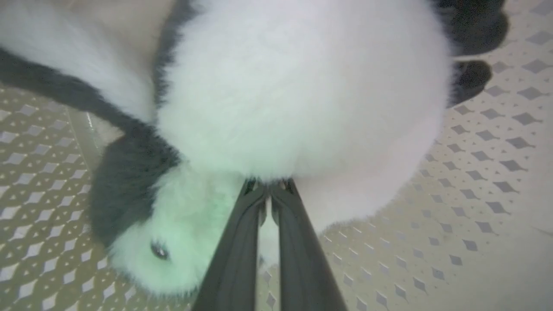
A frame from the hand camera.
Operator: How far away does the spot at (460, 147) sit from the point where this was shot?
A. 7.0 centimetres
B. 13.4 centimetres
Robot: B. 13.4 centimetres
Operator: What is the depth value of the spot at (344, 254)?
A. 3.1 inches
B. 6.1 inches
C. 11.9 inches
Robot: B. 6.1 inches
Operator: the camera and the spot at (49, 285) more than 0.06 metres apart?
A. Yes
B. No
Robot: A. Yes
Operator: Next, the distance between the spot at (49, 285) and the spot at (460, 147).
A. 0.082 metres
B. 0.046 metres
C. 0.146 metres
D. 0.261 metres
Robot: D. 0.261 metres
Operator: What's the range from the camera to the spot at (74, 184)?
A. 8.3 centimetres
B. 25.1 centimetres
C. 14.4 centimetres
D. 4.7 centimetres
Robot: C. 14.4 centimetres
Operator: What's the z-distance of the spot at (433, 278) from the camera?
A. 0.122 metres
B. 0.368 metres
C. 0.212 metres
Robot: A. 0.122 metres
